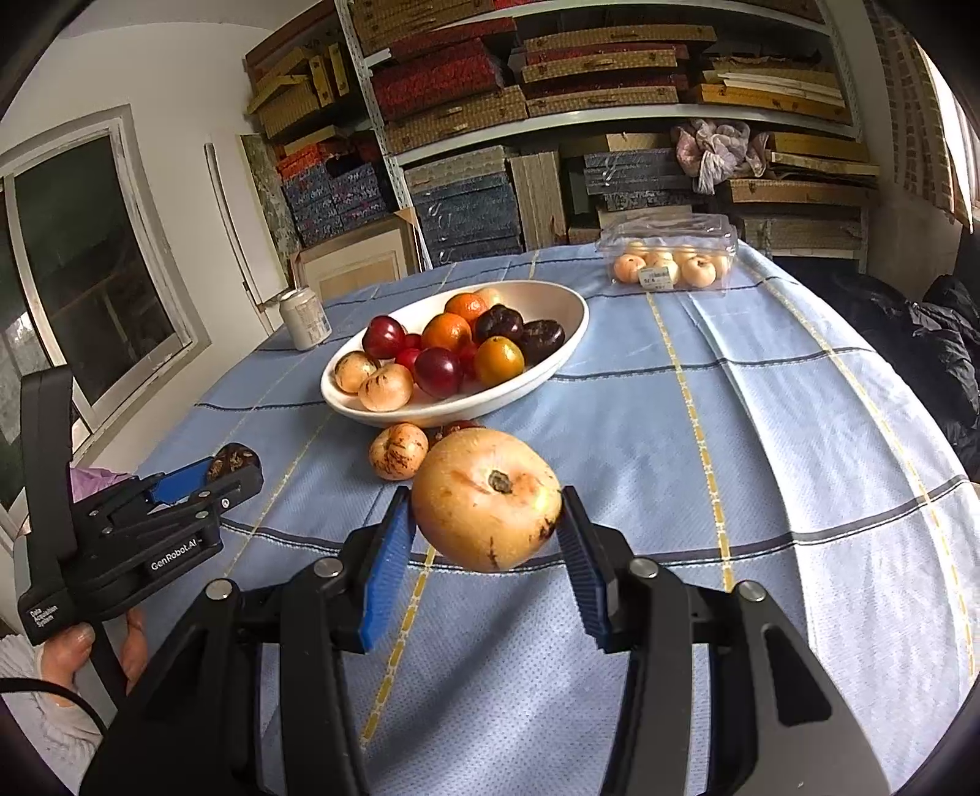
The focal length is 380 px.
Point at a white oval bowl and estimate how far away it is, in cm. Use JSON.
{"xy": [570, 343], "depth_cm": 26.6}
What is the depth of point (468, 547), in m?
0.104
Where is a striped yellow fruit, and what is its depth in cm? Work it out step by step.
Pixel: (399, 452)
Endpoints: (380, 478), (414, 425)
Size in pixels = √((414 - 380)² + (478 - 425)²) = 63 px
Actual size ≈ 4.1 cm
Distance from the camera = focal length × actual size / size in pixels = 380 × 4.1 / 63 = 24.7 cm
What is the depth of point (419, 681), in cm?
13.6
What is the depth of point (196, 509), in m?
0.138
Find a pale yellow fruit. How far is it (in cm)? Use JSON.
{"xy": [487, 499], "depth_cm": 10.7}
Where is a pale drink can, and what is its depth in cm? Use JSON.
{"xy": [305, 319], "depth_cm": 50.7}
